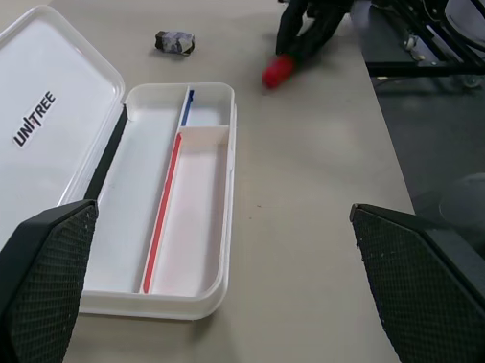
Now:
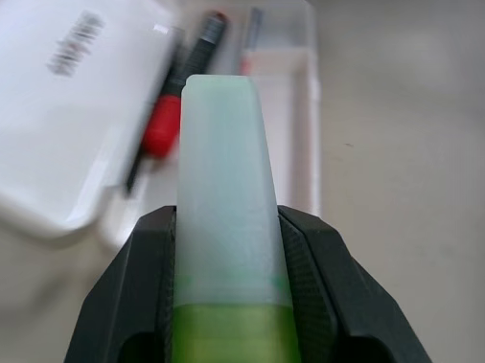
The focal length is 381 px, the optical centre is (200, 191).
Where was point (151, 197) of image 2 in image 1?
hidden
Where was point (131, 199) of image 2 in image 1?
hidden
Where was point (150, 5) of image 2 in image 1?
[101, 84]
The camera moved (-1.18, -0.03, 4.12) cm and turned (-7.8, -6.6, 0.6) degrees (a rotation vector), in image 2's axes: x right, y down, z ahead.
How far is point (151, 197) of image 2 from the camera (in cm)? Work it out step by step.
Match in image 1: hidden, so can't triangulate
Estimated depth ~ 18.2 cm
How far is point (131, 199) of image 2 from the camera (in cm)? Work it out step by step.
Match in image 1: hidden, so can't triangulate
Estimated depth ~ 17.4 cm
